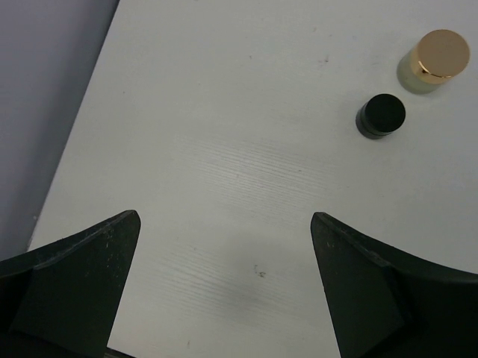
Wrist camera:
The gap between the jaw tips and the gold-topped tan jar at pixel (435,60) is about 30.9 cm.
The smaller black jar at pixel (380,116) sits 25.3 cm from the gripper's fingertips.
